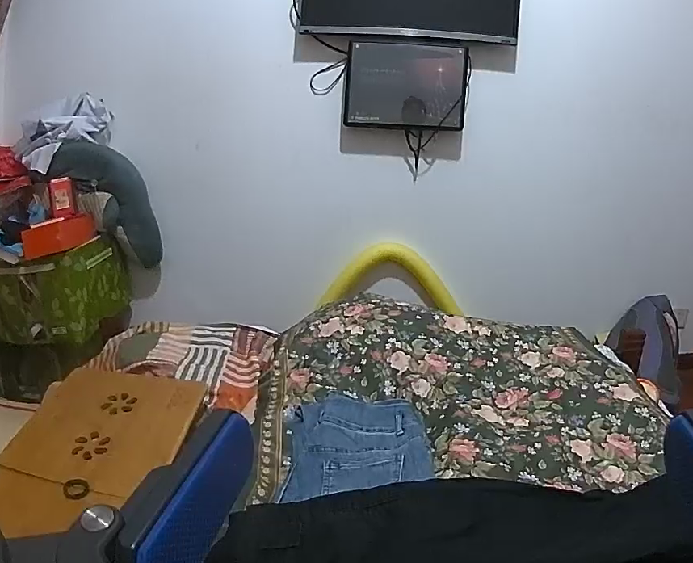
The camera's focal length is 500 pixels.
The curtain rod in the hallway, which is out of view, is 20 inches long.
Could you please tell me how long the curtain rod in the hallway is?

20 inches

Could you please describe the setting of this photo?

It is an indoor room with plain, pale walls, and it looks like a bedroom.

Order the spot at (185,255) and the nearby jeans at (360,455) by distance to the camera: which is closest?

The nearby jeans at (360,455) is closer to the camera.

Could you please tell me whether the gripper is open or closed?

It is open.

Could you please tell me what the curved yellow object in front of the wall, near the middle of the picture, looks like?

It looks like a bent yellow foam tube forming an arch.

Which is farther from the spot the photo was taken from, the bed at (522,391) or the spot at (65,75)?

I'd go with the spot at (65,75).

